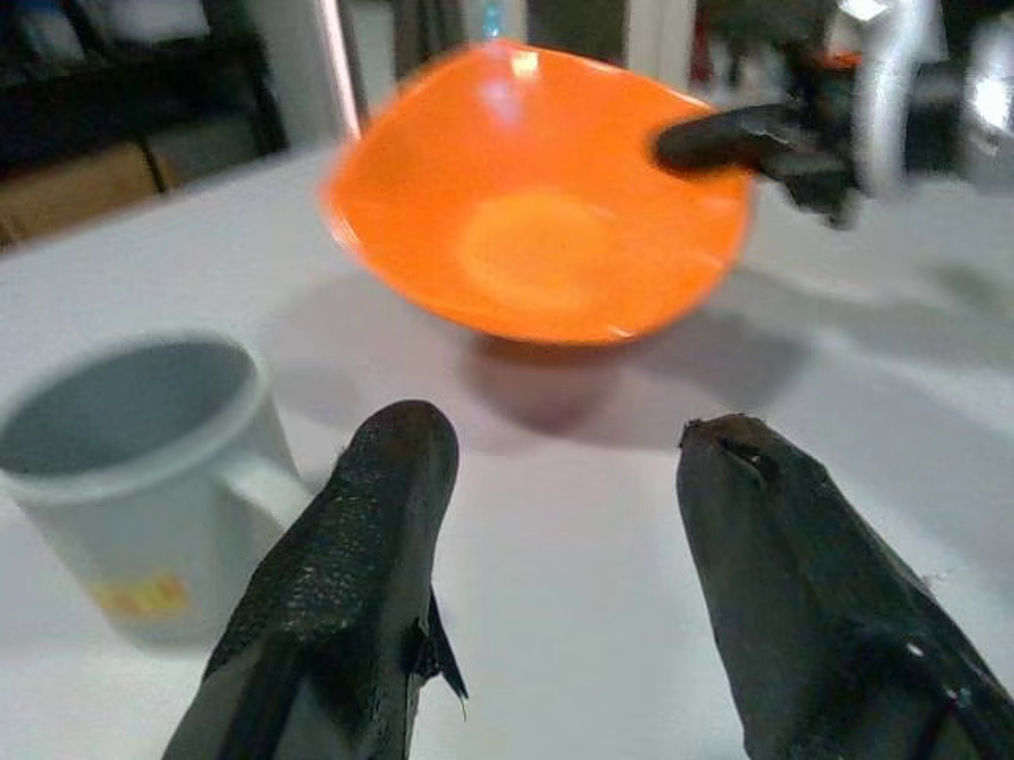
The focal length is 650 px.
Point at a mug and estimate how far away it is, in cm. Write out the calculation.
Position in the image: (187, 521)
Edges: (63, 561), (272, 401)
Apparent size = √((272 − 63)² + (561 − 401)²) = 263 px
True size ≈ 7.4 cm
Distance from the camera = focal length × true size ÷ apparent size = 650 × 7.4 ÷ 263 = 18.3 cm
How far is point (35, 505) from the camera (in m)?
0.172
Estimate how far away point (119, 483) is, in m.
0.171
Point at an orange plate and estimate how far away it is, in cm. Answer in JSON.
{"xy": [504, 197], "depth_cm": 37.2}
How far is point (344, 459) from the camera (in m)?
0.075
